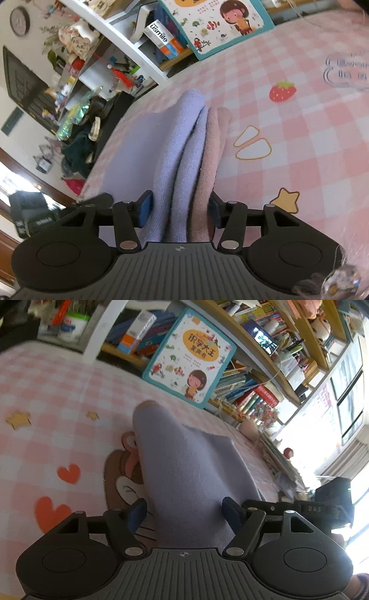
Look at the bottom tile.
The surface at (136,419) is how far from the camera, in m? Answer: ~0.194 m
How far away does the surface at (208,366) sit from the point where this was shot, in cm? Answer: ~52.2 cm
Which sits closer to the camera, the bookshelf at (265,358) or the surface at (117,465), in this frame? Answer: The surface at (117,465)
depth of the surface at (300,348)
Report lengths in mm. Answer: ~477 mm
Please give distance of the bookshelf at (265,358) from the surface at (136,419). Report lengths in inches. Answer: ~23.8 in
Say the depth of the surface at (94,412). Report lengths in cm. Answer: ~22.6 cm
